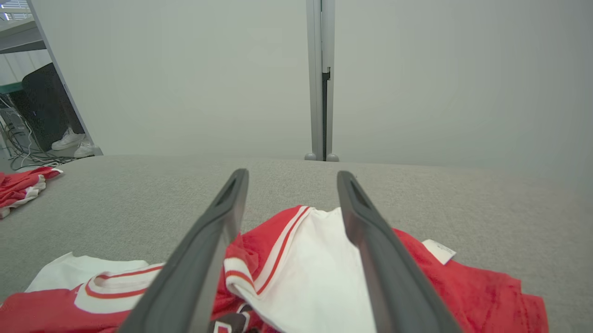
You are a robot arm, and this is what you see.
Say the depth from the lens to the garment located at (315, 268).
That's 182 mm.
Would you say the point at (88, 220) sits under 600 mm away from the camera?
yes
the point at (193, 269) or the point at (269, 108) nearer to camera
The point at (193, 269).
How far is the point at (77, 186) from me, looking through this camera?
Looks like 393 mm.
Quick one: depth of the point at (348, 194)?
90 mm.
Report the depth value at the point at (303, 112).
Maybe 665 mm.
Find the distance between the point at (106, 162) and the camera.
Maybe 500 mm.
